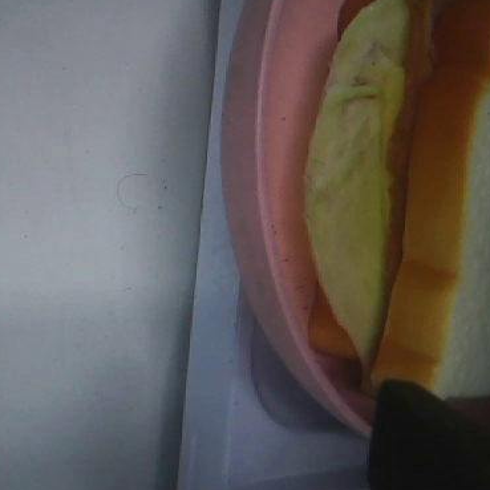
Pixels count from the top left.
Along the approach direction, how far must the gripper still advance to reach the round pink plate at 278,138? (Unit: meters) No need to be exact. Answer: 0.12 meters.
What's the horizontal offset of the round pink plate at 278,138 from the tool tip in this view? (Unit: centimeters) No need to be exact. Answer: Right: 4 centimeters.
